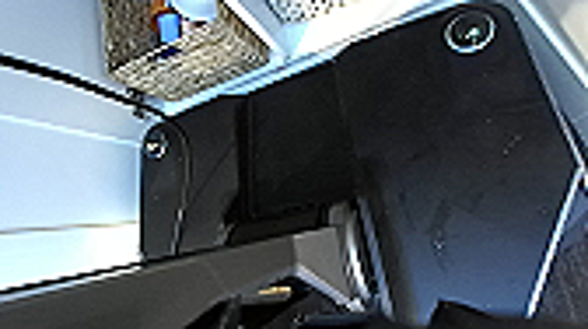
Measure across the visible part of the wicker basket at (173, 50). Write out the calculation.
Physical size ≈ 37.0 cm
Endpoints: (106, 50), (267, 50)
Size in pixels = 267 - 106 = 161 px
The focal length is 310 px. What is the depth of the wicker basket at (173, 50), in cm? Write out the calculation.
Depth = focal length * physical size / size in pixels = 310 * 37.0 / 161 = 71.2 cm
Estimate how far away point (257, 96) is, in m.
0.582
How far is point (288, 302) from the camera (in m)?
0.258
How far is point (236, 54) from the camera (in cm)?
67.0
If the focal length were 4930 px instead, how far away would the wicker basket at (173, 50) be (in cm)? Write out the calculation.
Depth = focal length * physical size / size in pixels = 4930 * 37.0 / 161 = 1133.0 cm
